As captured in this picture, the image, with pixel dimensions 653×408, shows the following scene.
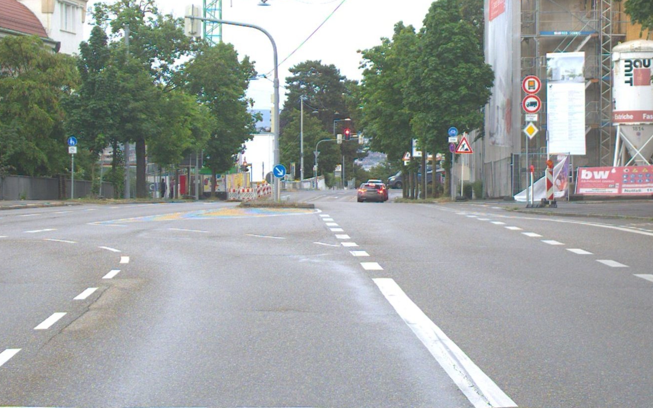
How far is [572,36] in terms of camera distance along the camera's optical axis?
253 ft

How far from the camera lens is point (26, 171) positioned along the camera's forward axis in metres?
73.7

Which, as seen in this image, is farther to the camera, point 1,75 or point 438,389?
point 1,75

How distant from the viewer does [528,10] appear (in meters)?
77.2

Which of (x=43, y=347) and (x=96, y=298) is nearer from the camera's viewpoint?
(x=43, y=347)

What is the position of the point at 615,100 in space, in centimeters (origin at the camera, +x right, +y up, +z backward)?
(1266, 449, -7463)

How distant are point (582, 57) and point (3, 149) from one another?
80.4 ft

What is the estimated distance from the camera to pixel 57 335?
13979 mm

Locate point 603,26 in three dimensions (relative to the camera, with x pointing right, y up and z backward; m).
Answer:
(12.44, 7.94, -76.38)

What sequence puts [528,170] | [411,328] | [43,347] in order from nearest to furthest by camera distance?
[43,347], [411,328], [528,170]

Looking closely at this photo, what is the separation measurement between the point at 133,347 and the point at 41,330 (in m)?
1.57

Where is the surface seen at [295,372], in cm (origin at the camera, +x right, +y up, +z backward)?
(-22, -116, -1183)

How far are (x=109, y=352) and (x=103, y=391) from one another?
82.3 inches

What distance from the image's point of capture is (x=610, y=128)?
7640 centimetres

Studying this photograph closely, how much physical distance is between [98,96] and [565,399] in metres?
68.8

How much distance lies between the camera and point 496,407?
10.3 meters

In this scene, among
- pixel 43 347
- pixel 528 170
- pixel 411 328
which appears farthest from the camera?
pixel 528 170

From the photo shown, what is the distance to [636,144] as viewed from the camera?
72.7 meters

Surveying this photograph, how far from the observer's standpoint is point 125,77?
255 feet

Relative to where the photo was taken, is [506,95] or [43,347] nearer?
[43,347]

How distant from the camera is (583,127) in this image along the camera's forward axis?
237ft

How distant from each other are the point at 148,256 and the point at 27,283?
468 cm

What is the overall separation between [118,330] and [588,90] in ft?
195
